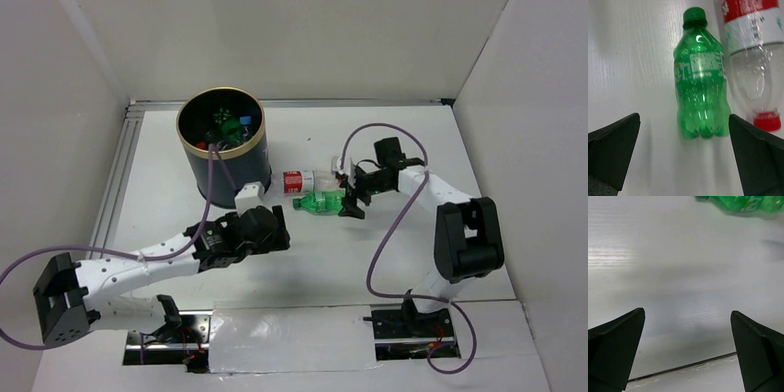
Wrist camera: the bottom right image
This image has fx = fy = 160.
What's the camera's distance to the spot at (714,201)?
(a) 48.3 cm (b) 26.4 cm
(b) 26.4 cm
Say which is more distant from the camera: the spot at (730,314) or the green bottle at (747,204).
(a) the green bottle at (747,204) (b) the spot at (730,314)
(b) the spot at (730,314)
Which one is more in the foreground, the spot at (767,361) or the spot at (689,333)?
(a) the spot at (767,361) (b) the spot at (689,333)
(a) the spot at (767,361)
